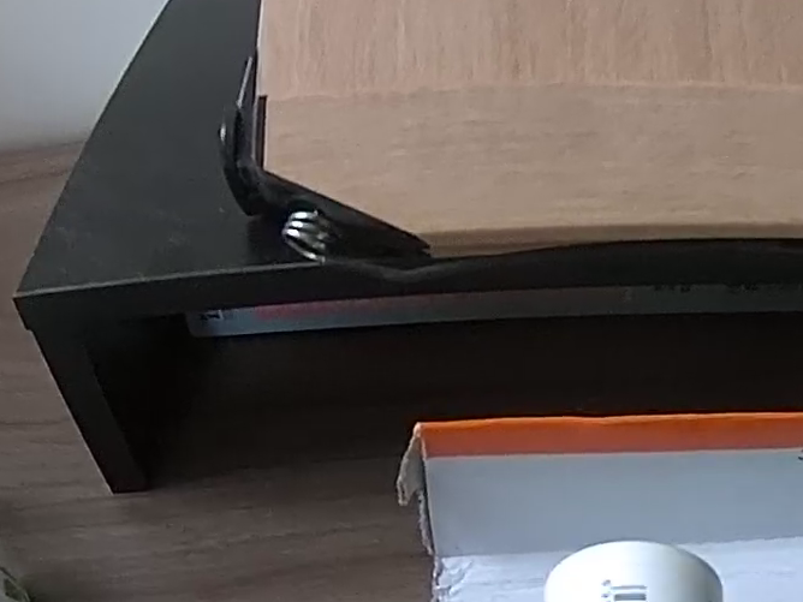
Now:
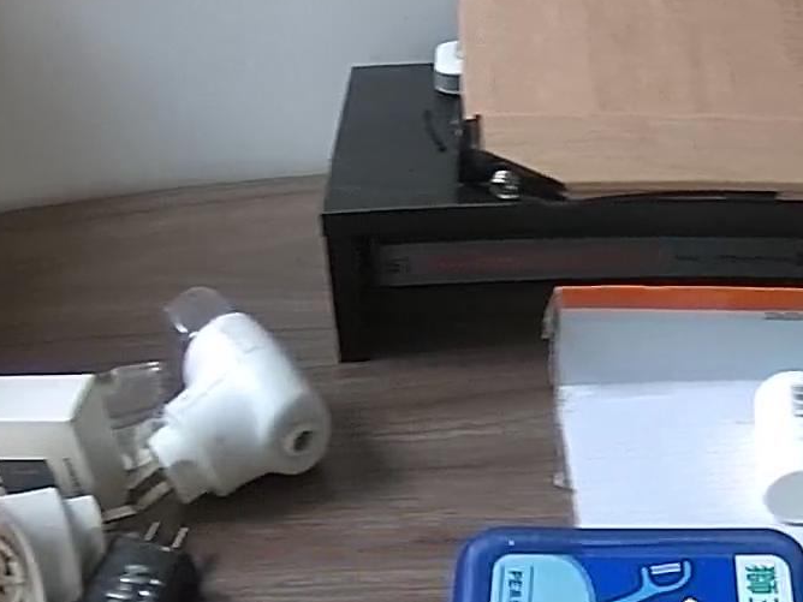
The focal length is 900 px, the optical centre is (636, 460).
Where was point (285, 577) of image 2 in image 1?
out of view
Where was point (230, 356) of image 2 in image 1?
out of view
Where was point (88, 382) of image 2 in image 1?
out of view
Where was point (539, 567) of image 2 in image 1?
out of view
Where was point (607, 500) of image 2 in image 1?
out of view
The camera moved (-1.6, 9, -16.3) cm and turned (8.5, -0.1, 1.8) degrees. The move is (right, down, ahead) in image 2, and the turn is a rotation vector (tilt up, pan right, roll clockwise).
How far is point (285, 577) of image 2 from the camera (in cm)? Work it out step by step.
In image 1: out of view, so can't triangulate
Depth ≈ 29.5 cm
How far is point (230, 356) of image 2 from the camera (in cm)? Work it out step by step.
In image 1: out of view, so can't triangulate
Depth ≈ 30.3 cm
